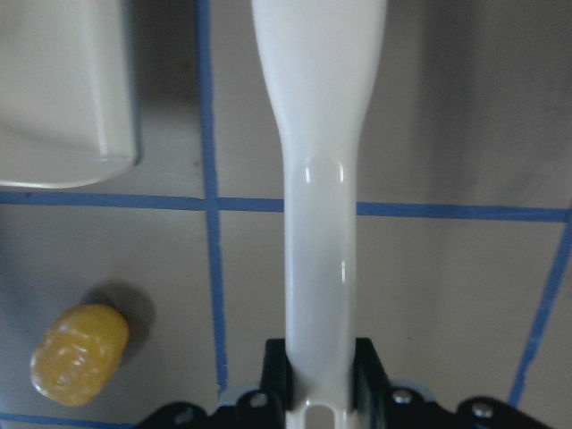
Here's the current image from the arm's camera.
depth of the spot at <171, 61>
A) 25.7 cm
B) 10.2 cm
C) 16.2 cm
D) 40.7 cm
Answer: A
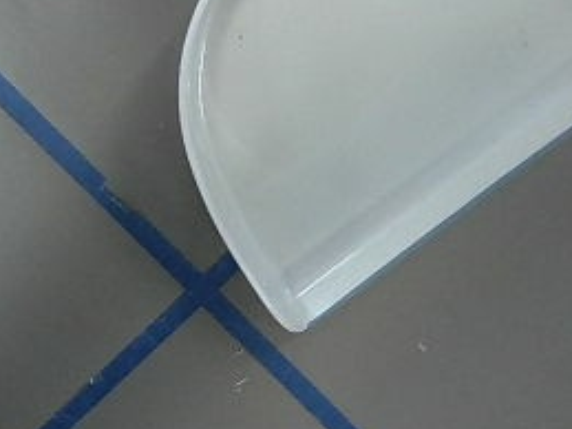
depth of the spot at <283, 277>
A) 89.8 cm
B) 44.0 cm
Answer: B
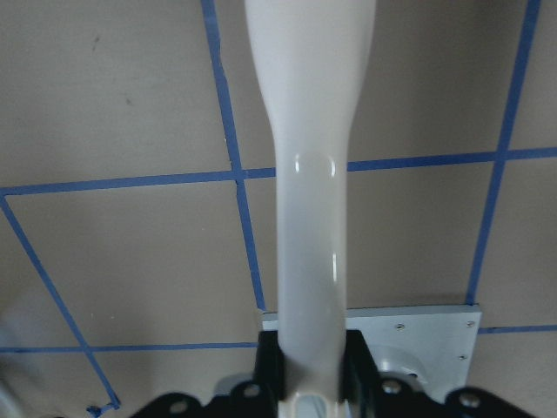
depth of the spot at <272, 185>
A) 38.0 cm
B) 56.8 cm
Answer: A
